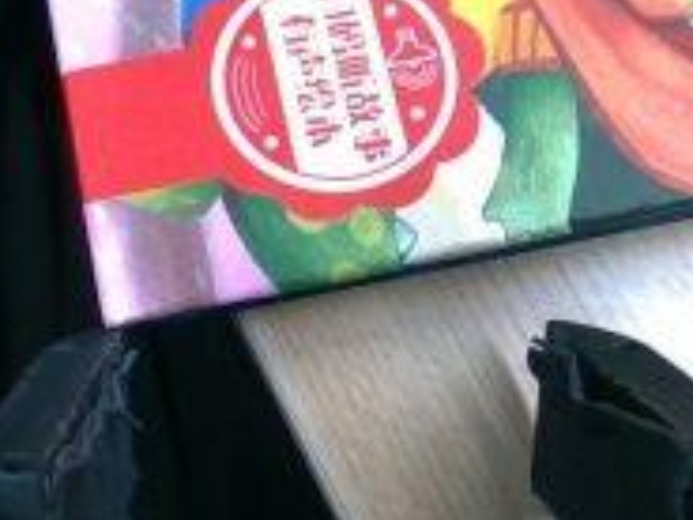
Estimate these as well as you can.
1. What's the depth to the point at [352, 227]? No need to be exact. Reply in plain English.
Seen from the camera, the point at [352, 227] lies at a depth of 105 millimetres.
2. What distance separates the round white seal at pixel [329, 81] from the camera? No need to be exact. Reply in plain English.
From the viewpoint of this photo, the round white seal at pixel [329, 81] is 113 millimetres away.
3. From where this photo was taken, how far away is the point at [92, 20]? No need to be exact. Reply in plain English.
Relative to the camera, the point at [92, 20] sits at a depth of 115 millimetres.
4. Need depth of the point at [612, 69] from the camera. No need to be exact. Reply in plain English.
The camera is separated from the point at [612, 69] by 115 millimetres.
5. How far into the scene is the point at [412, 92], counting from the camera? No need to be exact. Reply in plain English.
The camera's distance to the point at [412, 92] comes out to 112 millimetres.
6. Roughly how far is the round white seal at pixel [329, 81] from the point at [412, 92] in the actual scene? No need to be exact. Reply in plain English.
In the real scene, the round white seal at pixel [329, 81] and the point at [412, 92] are separated by 11 millimetres, point to point.
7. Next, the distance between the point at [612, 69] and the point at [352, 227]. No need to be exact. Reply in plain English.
The actual distance between the point at [612, 69] and the point at [352, 227] is close to 41 millimetres.
